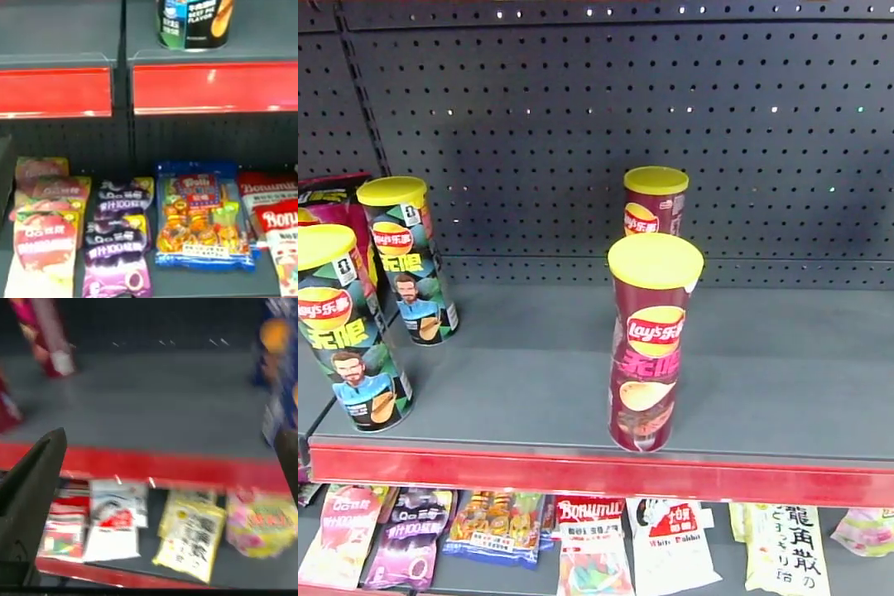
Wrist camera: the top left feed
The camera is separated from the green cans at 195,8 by 11.7 in.
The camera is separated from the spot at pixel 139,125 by 28.1 in.
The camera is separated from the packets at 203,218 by 25.7 in.
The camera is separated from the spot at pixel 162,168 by 29.1 in.
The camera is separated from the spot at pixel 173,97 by 12.1 in.
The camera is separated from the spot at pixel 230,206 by 26.5 in.
